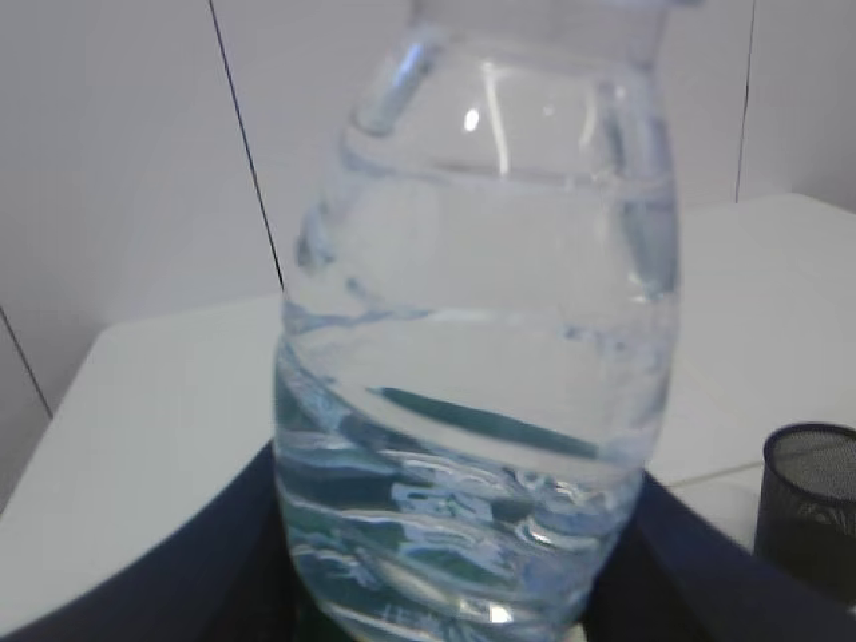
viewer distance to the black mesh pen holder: 431 mm
